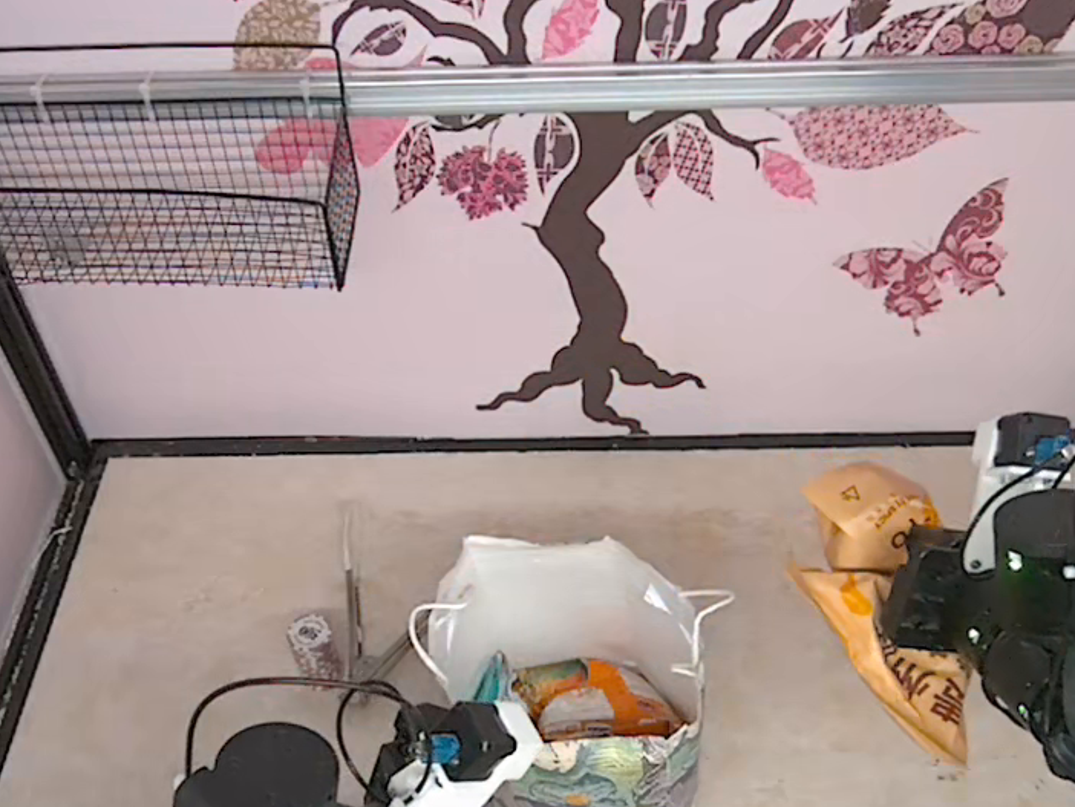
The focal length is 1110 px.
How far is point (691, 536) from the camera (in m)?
1.161
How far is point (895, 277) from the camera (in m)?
1.143
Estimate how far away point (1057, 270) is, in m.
1.146
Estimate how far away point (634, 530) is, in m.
1.166
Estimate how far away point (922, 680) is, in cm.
69.9
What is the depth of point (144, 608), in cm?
110.6
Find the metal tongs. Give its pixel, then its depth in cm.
(351, 587), 109.5 cm
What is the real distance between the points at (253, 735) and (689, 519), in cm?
71.9
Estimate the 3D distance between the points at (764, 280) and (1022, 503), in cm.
64.5
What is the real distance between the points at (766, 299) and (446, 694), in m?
0.616
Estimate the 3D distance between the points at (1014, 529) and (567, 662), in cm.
50.1
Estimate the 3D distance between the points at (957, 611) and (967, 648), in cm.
2.3
